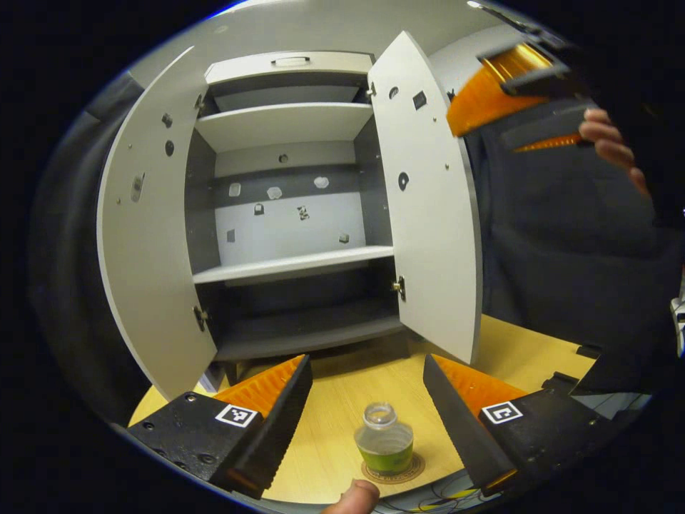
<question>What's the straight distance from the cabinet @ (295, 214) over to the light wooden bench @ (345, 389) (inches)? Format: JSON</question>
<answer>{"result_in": 22.7}</answer>
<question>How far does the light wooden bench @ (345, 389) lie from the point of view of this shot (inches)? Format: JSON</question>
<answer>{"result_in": 16.7}</answer>
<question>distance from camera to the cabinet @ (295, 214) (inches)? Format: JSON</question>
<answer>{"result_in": 27.7}</answer>
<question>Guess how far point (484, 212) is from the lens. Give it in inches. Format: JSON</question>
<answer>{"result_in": 35.7}</answer>
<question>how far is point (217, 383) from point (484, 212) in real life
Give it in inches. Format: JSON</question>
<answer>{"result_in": 49.0}</answer>
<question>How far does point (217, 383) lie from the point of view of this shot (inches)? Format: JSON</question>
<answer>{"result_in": 16.7}</answer>
